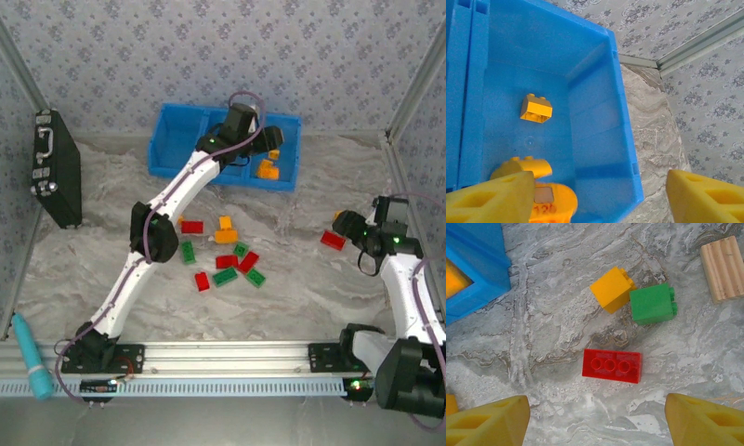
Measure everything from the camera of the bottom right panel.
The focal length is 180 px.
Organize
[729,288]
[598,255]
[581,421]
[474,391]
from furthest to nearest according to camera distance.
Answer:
[474,391] > [598,255] > [581,421] > [729,288]

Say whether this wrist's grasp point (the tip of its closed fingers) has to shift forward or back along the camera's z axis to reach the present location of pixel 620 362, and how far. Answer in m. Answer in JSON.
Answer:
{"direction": "forward", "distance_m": 0.102}

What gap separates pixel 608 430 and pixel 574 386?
66mm

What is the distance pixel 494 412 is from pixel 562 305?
0.20m

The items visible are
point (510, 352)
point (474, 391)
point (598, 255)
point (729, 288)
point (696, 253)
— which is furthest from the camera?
point (474, 391)

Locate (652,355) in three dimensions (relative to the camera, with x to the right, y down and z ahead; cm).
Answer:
(6.4, 2.3, 20.3)

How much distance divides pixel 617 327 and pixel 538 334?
4.74 inches

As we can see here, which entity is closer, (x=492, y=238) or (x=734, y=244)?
(x=734, y=244)

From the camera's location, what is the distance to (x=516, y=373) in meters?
0.28

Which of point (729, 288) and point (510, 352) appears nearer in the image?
point (729, 288)

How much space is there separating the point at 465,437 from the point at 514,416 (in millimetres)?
23

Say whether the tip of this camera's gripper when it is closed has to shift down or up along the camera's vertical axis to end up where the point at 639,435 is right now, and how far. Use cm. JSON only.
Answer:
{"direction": "down", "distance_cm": 7.6}

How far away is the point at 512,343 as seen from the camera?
0.29m

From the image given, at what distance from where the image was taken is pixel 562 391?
241mm

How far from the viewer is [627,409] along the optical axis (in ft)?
0.68

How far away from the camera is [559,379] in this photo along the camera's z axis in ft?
0.80

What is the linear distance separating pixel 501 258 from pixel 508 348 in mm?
146

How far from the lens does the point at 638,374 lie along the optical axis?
0.18m

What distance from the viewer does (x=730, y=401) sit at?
0.17 m

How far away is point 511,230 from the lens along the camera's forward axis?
320 millimetres

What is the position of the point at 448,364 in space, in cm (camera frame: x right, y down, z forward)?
(-27.7, 5.7, 34.0)

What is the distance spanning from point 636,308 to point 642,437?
140 mm

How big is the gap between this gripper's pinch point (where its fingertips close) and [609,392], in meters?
0.13

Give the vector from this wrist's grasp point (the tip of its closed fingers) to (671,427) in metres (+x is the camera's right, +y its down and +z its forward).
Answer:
(0.036, 0.010, -0.006)

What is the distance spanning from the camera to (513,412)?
0.256ft

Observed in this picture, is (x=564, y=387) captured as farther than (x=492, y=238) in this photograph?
No

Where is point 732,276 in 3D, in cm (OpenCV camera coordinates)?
(13.0, -5.6, 17.1)
